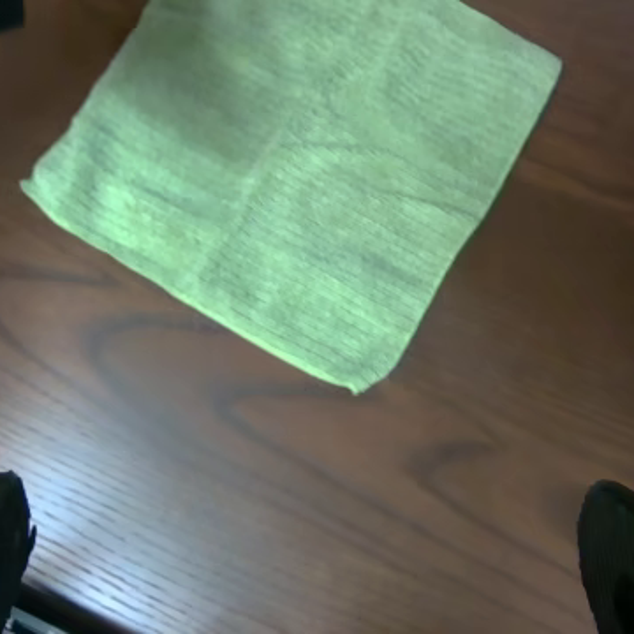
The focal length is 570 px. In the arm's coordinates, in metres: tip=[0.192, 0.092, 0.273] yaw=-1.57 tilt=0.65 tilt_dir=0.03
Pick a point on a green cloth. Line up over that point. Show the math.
Green cloth: at (279, 161)
Spot straight below the gripper: (313, 463)
Gap right in the image ≈ -0.024 m
Gap up in the image ≈ 0.208 m
Image right, in the arm's axes = (cos(yaw), sin(yaw)) = (cos(-1.57), sin(-1.57)) = (0.001, -1.000)
Image up, in the arm's axes = (-sin(yaw), cos(yaw)) = (1.000, 0.001)
Move = gap right × image right + gap up × image up = -0.024 × (0.001, -1.000) + 0.208 × (1.000, 0.001) = (0.208, 0.024) m
Target = tip + move = (0.192, 0.092) + (0.208, 0.024) = (0.400, 0.116) m
Length of the move = √(0.208² + 0.024²) = 0.209 m
Lined up already (within 0.02 m)? 0.209 ≥ 0.02, so no
